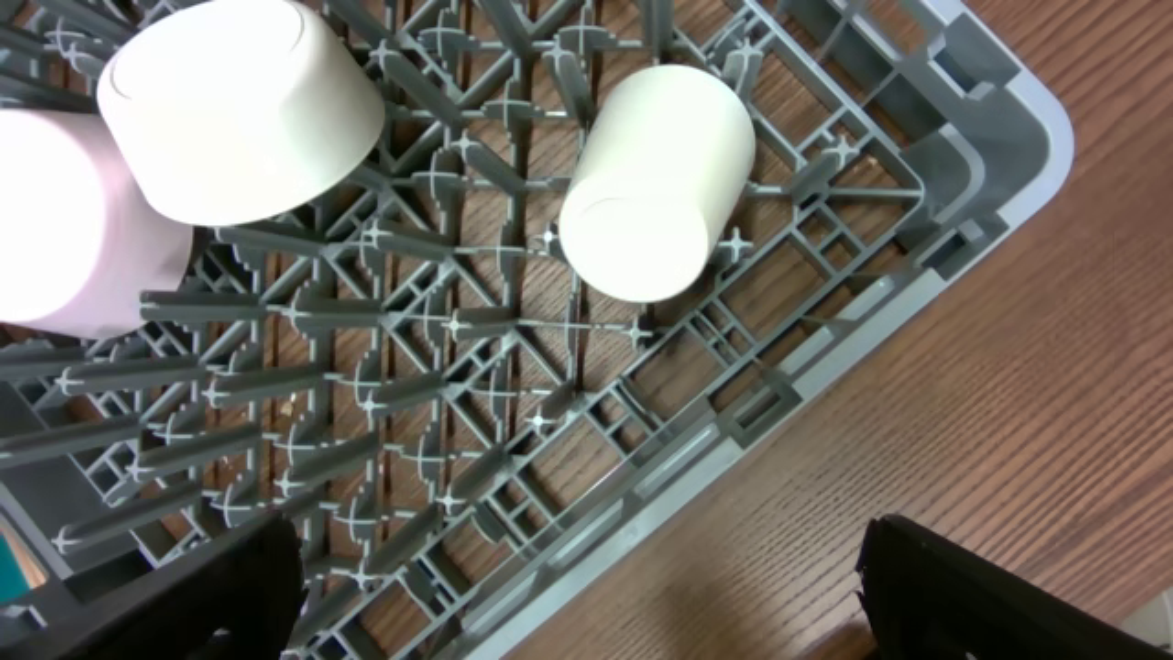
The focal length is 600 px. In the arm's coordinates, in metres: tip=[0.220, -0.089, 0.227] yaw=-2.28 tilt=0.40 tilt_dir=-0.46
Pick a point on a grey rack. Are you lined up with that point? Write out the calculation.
Grey rack: at (389, 292)
Where the gripper would land: (626, 378)
Error right in the picture ~ -0.136 m
Error up in the picture ~ 0.045 m
Picture right, in the arm's axes = (cos(yaw), sin(yaw)) = (cos(-2.28), sin(-2.28)) = (-0.651, -0.759)
Picture up, in the arm's axes = (-sin(yaw), cos(yaw)) = (0.759, -0.651)
Move = error right * picture right + error up * picture up = -0.136 * (-0.651, -0.759) + 0.045 * (0.759, -0.651) = (0.123, 0.074) m
Goal = tip + move = (0.220, -0.089) + (0.123, 0.074) = (0.343, -0.015) m
Length of the move = sqrt(0.123**2 + 0.074**2) = 0.144 m
Lined up (within 0.02 m)? 0.144 >= 0.02, so no
